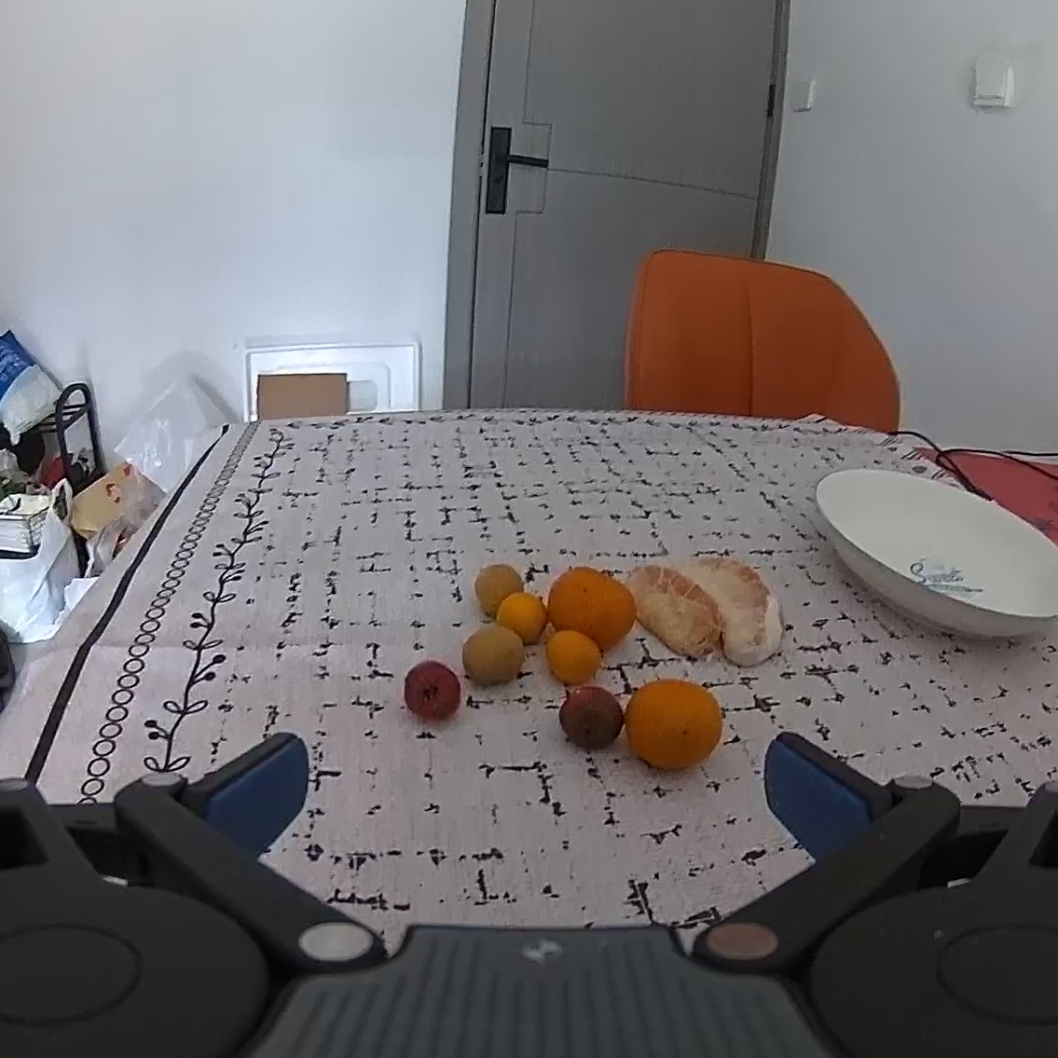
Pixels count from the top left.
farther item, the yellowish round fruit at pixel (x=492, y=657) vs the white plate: The white plate.
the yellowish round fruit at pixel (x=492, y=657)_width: 1.1 inches.
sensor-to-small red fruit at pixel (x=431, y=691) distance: 11.2 inches.
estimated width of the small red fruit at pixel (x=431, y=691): 0.9 inches.
